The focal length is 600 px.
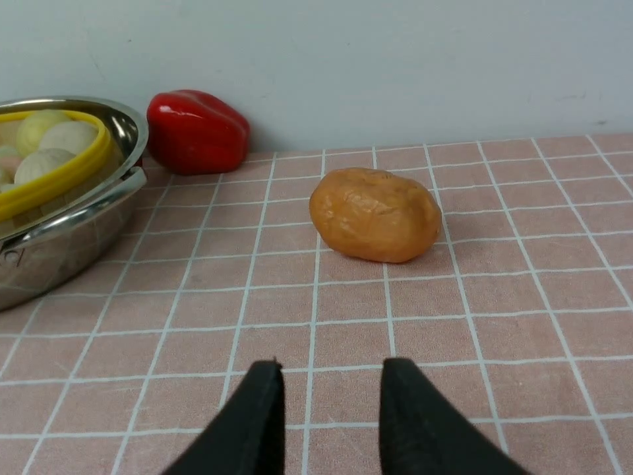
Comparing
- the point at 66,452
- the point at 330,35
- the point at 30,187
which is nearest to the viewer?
the point at 66,452

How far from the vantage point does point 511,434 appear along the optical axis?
29.4cm

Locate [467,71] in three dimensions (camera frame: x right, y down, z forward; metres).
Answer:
(0.137, -0.151, 0.550)

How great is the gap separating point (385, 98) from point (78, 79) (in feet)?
0.97

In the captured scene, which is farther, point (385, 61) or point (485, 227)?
point (385, 61)

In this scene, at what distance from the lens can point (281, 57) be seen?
1.816 feet

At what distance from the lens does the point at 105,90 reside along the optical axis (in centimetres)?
58.2

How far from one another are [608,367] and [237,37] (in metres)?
0.41

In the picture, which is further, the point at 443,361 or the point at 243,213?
the point at 243,213

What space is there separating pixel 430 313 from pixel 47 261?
0.26m

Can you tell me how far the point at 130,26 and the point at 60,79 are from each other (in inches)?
3.64

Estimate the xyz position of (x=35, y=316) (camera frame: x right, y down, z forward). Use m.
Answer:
(-0.194, 0.055, 0.412)

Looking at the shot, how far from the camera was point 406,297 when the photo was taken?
0.39 meters

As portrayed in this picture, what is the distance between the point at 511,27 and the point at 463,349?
0.32m

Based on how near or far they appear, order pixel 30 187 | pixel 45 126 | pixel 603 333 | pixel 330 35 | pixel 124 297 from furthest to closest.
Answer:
pixel 330 35 → pixel 45 126 → pixel 124 297 → pixel 30 187 → pixel 603 333

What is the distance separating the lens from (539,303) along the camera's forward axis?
1.215 feet

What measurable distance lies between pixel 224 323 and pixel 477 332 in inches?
6.27

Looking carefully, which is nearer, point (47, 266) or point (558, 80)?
point (47, 266)

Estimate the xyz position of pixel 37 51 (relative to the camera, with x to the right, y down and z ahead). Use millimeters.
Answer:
(-260, -174, 561)

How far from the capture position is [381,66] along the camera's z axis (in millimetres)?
553

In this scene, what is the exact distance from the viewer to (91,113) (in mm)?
517

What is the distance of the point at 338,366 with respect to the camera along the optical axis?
1.132ft

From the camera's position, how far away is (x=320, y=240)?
1.507 ft
